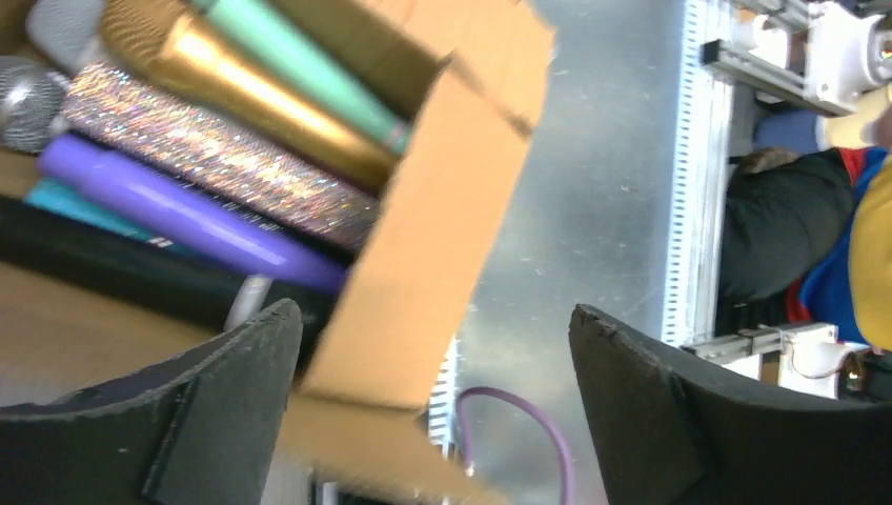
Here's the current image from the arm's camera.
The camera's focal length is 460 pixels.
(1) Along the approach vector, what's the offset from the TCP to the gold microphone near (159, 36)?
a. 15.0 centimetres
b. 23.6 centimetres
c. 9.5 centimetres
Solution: a
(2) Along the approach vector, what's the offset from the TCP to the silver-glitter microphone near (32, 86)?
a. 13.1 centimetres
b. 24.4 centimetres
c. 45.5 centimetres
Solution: a
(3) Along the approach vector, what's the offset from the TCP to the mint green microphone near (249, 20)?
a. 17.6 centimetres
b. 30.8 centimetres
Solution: a
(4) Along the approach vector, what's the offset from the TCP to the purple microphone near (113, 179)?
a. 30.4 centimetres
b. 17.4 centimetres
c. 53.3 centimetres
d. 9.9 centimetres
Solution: d
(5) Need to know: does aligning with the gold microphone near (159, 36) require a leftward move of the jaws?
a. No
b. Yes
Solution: b
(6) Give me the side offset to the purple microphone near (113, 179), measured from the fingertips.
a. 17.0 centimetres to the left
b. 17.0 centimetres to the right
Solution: a
